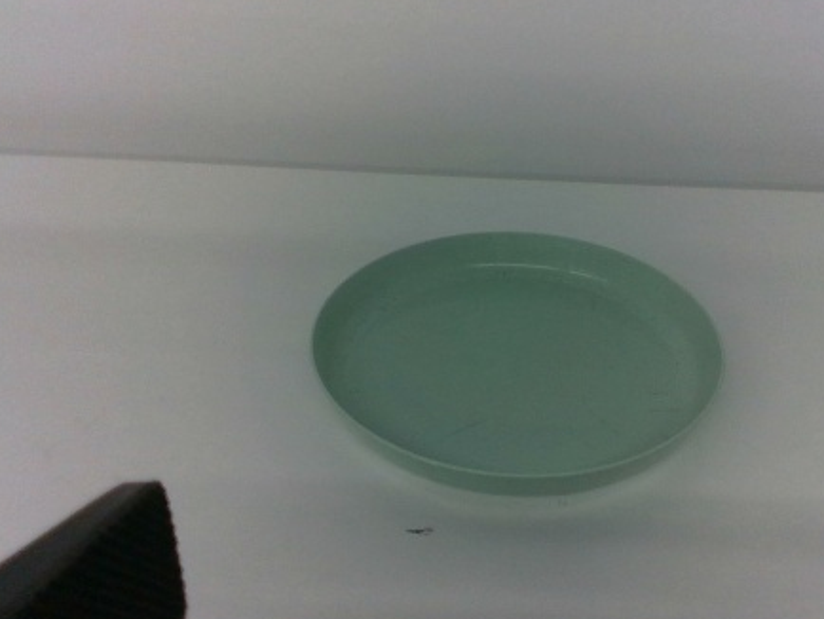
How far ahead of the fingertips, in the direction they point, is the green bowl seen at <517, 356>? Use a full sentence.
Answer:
Along the gripper's pointing direction, the green bowl seen at <517, 356> lies ahead of the fingertips by 286 millimeters.
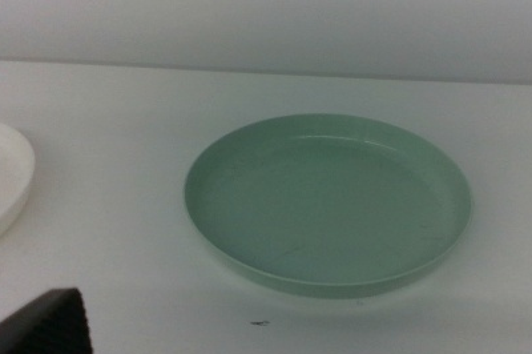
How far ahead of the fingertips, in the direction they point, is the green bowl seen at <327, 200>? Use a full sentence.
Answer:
Along the gripper's pointing direction, the green bowl seen at <327, 200> lies ahead of the fingertips by 285 millimeters.
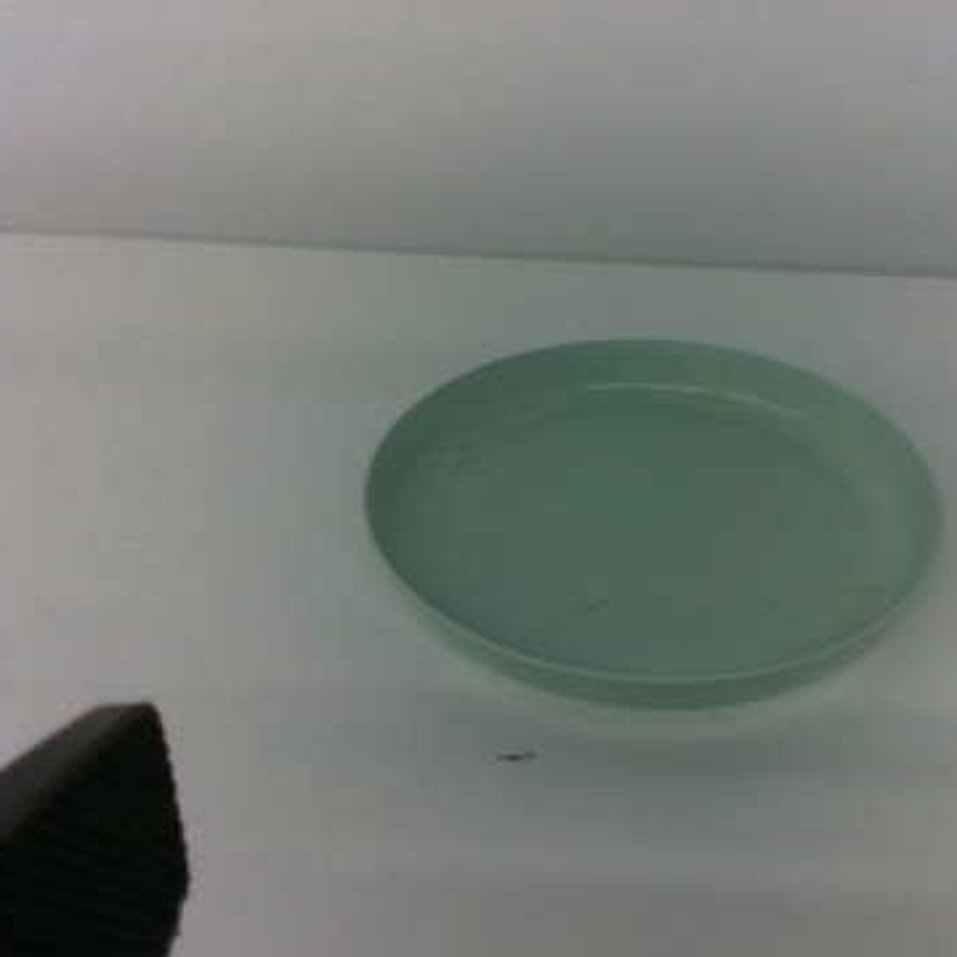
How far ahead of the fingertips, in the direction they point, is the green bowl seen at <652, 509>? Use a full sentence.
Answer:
Along the gripper's pointing direction, the green bowl seen at <652, 509> lies ahead of the fingertips by 289 millimeters.
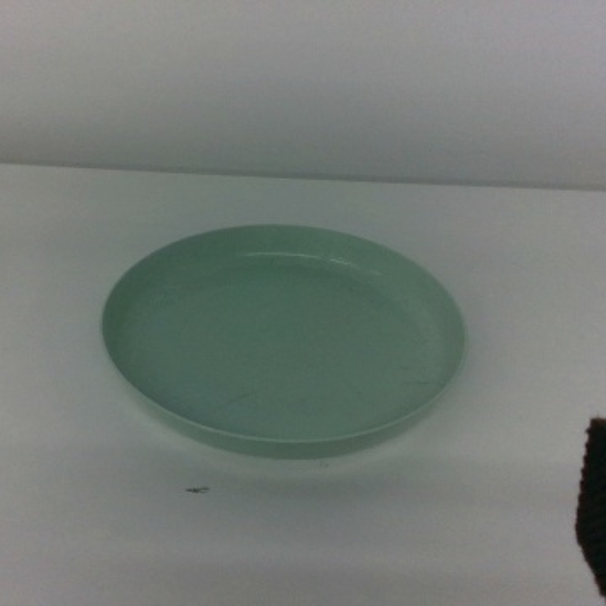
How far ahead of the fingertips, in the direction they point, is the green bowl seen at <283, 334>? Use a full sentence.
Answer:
Along the gripper's pointing direction, the green bowl seen at <283, 334> lies ahead of the fingertips by 286 millimeters.
